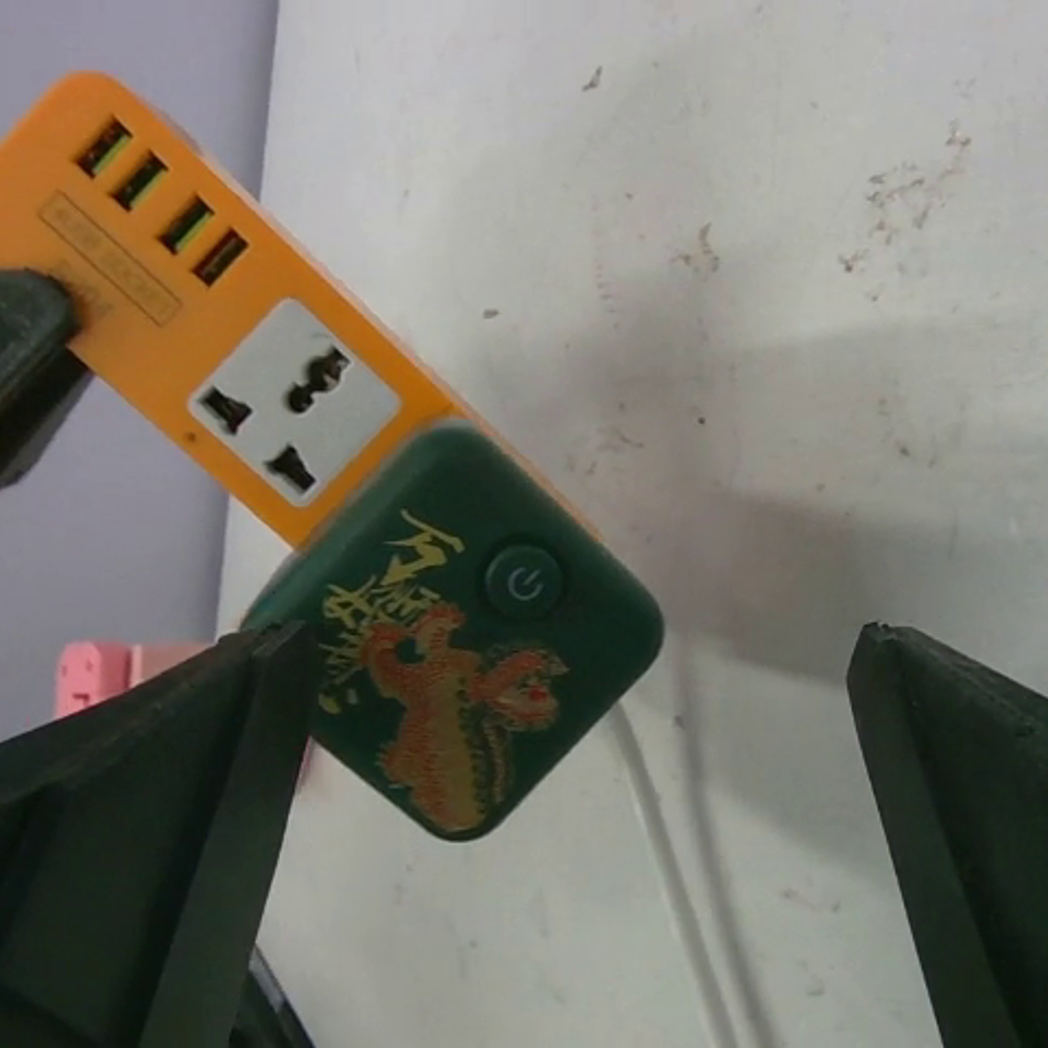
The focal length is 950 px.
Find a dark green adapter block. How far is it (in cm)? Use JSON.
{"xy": [481, 612], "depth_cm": 15.7}
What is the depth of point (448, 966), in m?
0.349
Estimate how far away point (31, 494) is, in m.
0.643
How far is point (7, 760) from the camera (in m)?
0.088
